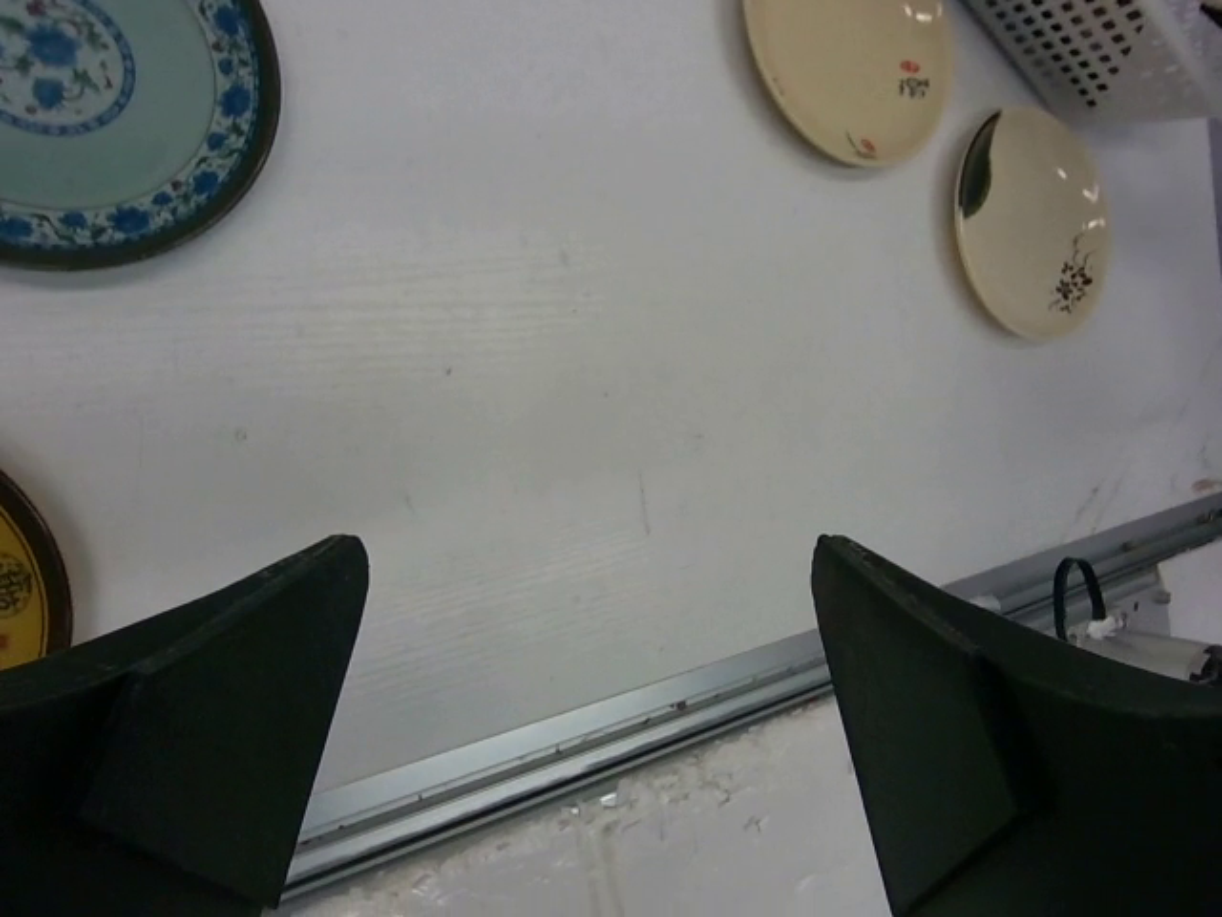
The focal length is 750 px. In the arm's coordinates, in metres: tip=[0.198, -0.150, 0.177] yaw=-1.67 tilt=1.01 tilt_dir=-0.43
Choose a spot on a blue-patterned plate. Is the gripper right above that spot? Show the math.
Blue-patterned plate: pixel (105, 115)
Going straight down, the gripper lands at: (405, 527)
Error right in the picture ≈ -0.108 m
Error up in the picture ≈ 0.148 m
Picture right, in the arm's axes = (cos(yaw), sin(yaw)) = (cos(-1.67), sin(-1.67)) = (-0.099, -0.995)
Picture up, in the arm's axes = (-sin(yaw), cos(yaw)) = (0.995, -0.099)
Move = error right × picture right + error up × picture up = -0.108 × (-0.099, -0.995) + 0.148 × (0.995, -0.099) = (0.158, 0.093) m
Goal = tip + move = (0.198, -0.150) + (0.158, 0.093) = (0.356, -0.057) m
Length of the move = √(0.158² + 0.093²) = 0.183 m
Lined up (within 0.02 m)? 0.183 ≥ 0.02, so no
